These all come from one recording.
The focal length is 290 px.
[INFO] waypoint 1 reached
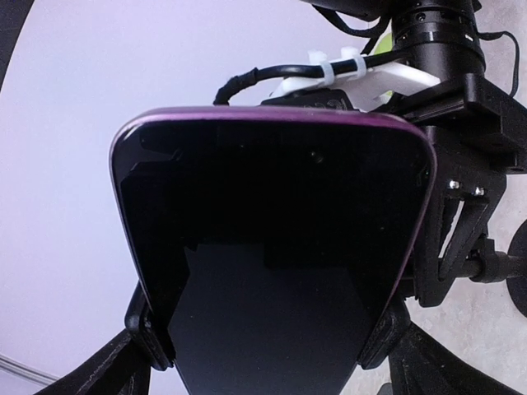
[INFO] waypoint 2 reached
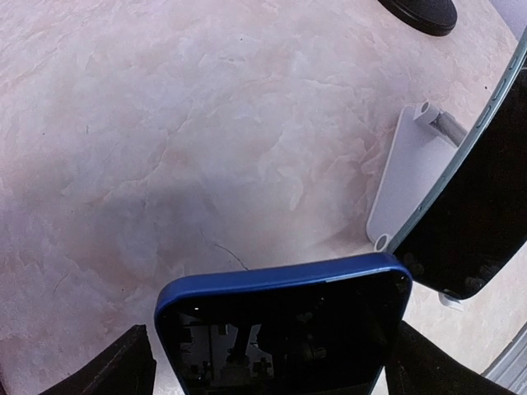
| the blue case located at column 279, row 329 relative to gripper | 0.3 centimetres to the right, 2.3 centimetres up and 1.2 centimetres back |
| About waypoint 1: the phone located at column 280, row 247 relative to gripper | 0.3 centimetres to the right, 4.6 centimetres up and 0.5 centimetres back |
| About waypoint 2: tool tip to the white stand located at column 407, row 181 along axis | 10.6 centimetres |
